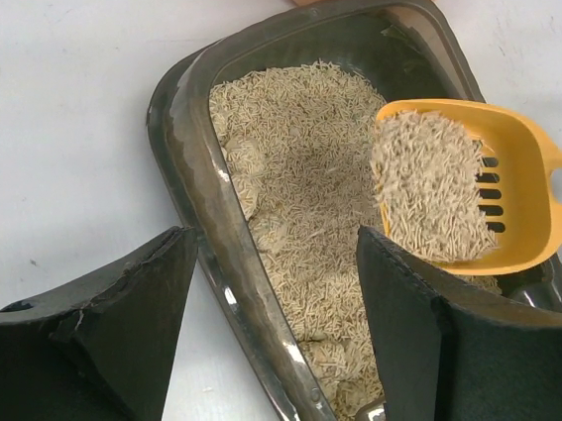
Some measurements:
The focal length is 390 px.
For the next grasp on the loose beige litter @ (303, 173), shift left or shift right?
right
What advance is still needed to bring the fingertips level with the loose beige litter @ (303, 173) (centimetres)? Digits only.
14.6
